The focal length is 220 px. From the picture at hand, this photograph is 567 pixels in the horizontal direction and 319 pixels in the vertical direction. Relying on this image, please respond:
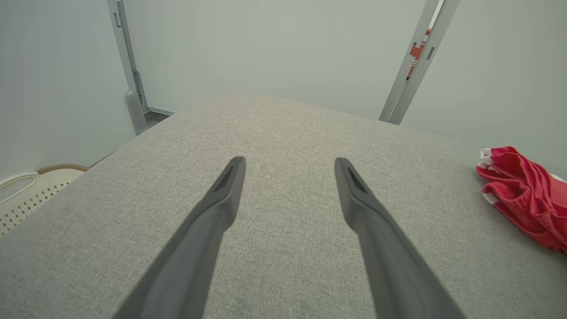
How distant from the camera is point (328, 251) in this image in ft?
0.646

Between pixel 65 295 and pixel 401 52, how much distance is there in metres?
0.818

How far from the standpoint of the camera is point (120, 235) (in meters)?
0.189

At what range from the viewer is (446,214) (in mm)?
243

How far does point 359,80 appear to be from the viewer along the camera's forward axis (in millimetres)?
710

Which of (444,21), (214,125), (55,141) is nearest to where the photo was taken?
(214,125)

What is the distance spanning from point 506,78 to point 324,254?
2.630ft

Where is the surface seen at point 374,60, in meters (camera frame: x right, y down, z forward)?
(0.282, -0.286, 0.667)

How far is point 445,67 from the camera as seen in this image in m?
0.630

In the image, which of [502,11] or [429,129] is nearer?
[502,11]

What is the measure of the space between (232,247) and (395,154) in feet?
0.887

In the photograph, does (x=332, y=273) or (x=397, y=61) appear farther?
(x=397, y=61)

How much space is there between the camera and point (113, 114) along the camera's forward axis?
641mm

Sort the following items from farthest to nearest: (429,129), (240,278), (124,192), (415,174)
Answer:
1. (429,129)
2. (415,174)
3. (124,192)
4. (240,278)

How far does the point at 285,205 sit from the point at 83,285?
0.178 metres

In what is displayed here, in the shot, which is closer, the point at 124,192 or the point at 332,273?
the point at 332,273

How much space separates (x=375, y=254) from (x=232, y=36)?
2.628 ft

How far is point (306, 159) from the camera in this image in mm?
295

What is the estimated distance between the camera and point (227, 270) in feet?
0.585

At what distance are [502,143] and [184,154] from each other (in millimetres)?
958

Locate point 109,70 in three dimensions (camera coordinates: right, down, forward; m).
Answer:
(-0.492, -0.231, 0.593)

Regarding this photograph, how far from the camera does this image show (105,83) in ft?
1.942

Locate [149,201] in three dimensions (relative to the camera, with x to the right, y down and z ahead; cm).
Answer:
(-13.9, 5.1, 22.1)
